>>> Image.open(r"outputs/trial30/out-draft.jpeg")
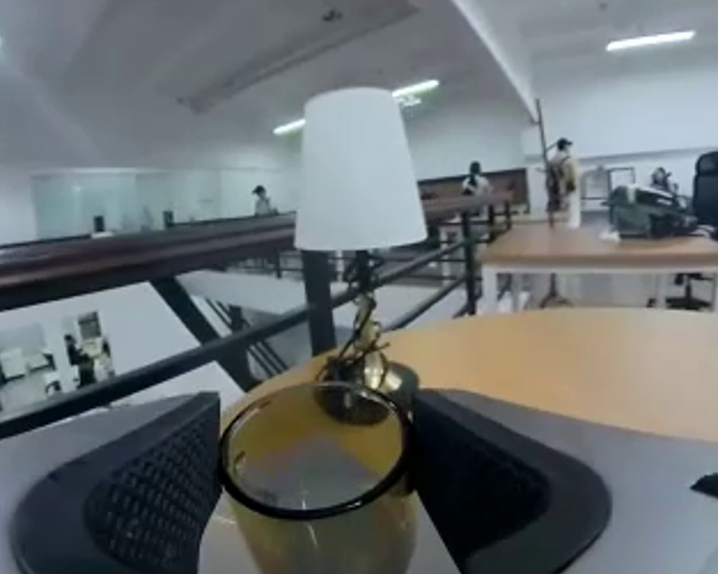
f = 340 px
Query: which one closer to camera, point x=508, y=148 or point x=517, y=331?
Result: point x=517, y=331
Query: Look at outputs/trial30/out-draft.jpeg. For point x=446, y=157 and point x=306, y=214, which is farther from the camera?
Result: point x=446, y=157
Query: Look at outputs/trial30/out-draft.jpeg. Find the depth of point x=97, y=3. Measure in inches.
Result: 90.1
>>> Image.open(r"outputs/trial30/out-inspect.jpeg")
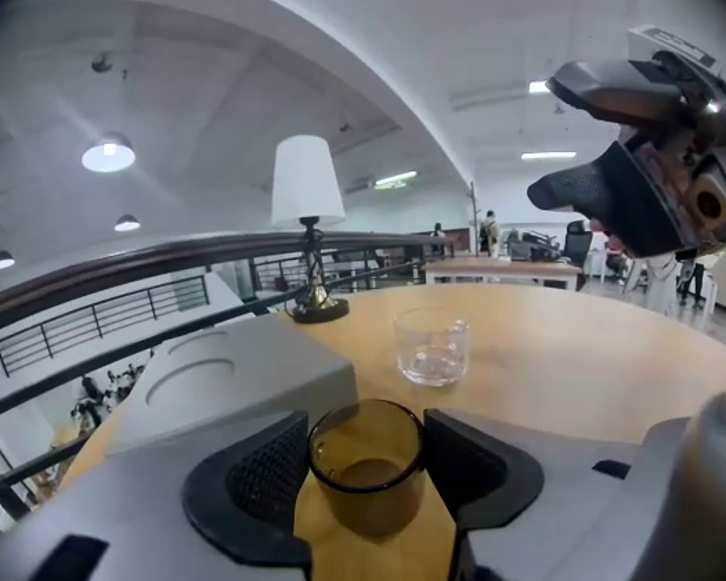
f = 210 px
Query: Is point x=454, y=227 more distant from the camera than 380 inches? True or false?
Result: false
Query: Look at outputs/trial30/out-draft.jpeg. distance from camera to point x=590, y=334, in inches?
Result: 23.5
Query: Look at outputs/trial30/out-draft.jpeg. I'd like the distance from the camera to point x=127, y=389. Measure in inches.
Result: 19.5
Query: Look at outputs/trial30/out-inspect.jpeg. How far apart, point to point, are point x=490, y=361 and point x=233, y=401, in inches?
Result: 9.8
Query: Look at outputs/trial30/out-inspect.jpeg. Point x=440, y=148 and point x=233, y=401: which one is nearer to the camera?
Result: point x=233, y=401
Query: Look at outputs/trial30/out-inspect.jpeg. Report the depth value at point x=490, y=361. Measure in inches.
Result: 8.2
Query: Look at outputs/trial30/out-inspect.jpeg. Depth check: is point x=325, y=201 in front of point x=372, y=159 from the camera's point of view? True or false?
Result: true
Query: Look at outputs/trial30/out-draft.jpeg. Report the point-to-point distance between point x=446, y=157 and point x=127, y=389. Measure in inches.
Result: 261.6
